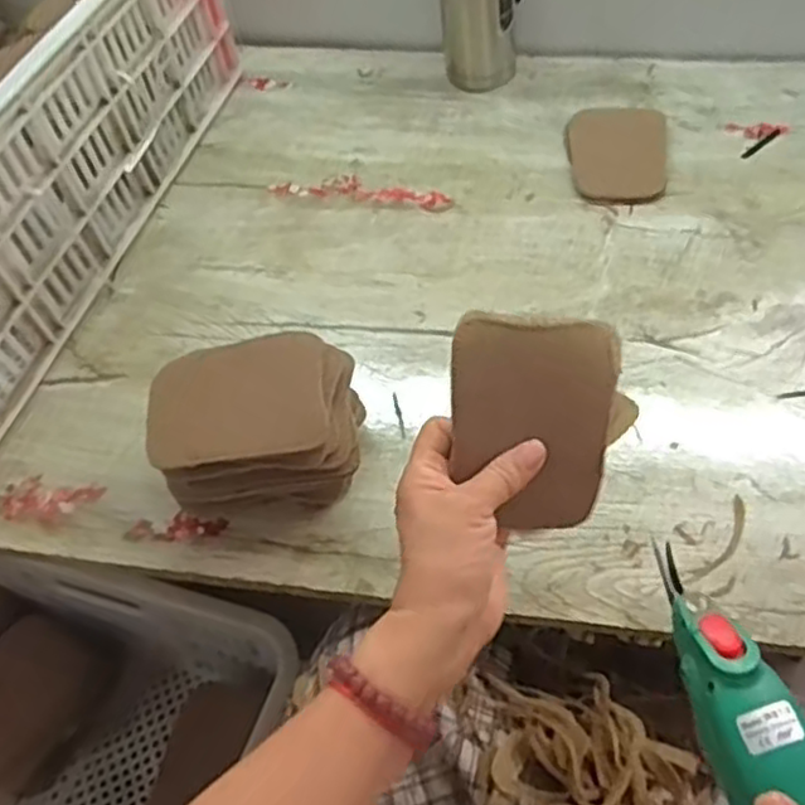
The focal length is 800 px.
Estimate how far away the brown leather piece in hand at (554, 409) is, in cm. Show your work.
Opposite edges: (528, 319), (528, 533)
Real size: about 11.8 cm
Apparent size = 533 - 319 = 214 px
Distance from the camera = focal length * real size / apparent size = 800 * 11.8 / 214 = 44.1 cm
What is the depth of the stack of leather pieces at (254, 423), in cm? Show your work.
Opposite edges: (145, 420), (363, 420)
Real size: about 14.6 cm
Apparent size = 363 - 145 = 218 px
Distance from the camera = focal length * real size / apparent size = 800 * 14.6 / 218 = 53.6 cm
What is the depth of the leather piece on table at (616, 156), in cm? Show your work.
Opposite edges: (567, 156), (668, 156)
Real size: about 9.4 cm
Apparent size = 668 - 567 = 101 px
Distance from the camera = focal length * real size / apparent size = 800 * 9.4 / 101 = 74.5 cm
